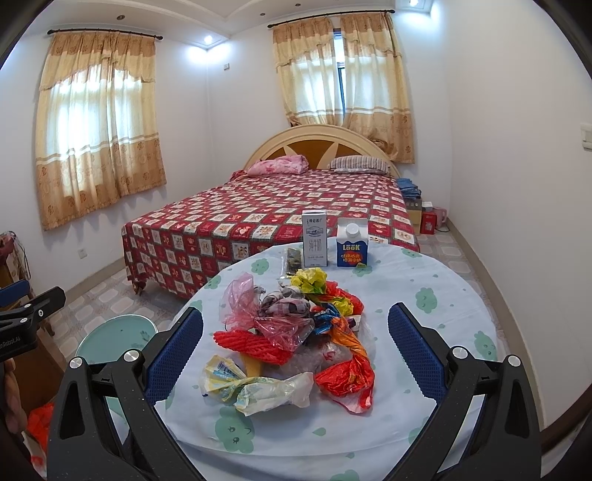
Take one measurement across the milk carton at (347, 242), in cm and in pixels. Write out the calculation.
Actual size ≈ 7.2 cm
Endpoints: (336, 242), (368, 242)
Size in the image = 368 − 336 = 32 px
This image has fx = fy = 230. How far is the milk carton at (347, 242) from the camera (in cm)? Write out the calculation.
Depth = focal length × actual size ÷ size in the image = 230 × 7.2 ÷ 32 = 51.8 cm
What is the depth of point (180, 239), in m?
1.013
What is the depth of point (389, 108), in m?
2.065
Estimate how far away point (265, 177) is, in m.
2.362
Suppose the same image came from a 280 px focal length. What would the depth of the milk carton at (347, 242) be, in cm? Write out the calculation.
Depth = focal length × actual size ÷ size in the image = 280 × 7.2 ÷ 32 = 63.0 cm
